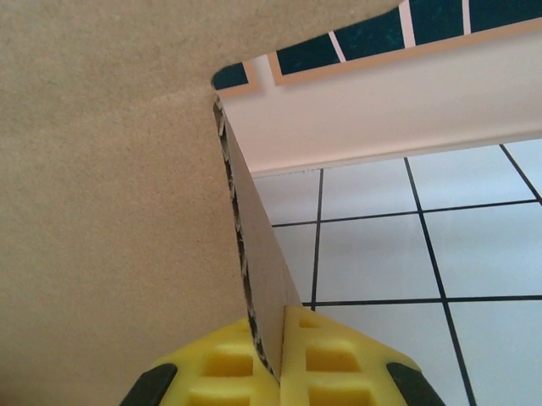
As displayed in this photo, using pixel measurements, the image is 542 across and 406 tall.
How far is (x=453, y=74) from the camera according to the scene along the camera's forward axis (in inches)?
14.42

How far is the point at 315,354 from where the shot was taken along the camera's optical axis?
7.0 centimetres

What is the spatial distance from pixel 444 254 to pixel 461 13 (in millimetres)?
243

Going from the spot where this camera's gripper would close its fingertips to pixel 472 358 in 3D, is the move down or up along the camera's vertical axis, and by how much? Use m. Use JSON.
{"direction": "down", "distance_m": 0.064}

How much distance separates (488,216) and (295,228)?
178 mm

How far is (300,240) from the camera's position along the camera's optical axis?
0.339 meters

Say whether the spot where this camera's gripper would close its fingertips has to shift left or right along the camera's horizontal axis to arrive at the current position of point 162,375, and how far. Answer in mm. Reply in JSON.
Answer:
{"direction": "left", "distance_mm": 22}

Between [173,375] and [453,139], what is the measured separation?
434 mm

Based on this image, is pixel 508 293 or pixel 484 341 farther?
pixel 508 293

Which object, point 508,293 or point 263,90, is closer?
point 508,293

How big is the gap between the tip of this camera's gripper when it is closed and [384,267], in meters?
0.216

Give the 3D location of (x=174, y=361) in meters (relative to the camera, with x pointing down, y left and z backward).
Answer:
(0.031, 0.019, -0.065)

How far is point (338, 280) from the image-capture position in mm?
290

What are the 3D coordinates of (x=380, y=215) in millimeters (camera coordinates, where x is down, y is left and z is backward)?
(9, -110, -336)

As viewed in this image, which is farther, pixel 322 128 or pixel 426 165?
pixel 322 128

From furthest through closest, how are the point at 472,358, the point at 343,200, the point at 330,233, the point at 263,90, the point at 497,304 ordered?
the point at 263,90 > the point at 343,200 > the point at 330,233 > the point at 497,304 > the point at 472,358

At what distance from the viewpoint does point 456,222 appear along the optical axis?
302 mm

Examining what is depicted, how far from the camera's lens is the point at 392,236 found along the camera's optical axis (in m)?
0.310

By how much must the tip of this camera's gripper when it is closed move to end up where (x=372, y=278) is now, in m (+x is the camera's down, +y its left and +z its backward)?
(0.026, -0.083, -0.188)

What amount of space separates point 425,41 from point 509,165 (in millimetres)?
155

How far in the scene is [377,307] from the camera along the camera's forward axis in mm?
260

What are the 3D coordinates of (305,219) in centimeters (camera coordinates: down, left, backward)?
(1.4, -3.7, -36.1)

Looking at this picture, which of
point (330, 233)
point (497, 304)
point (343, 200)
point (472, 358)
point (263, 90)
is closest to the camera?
point (472, 358)

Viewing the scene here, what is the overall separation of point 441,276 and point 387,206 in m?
0.095

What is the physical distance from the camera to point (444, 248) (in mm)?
285

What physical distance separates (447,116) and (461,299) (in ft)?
0.792

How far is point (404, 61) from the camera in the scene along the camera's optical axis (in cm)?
36.7
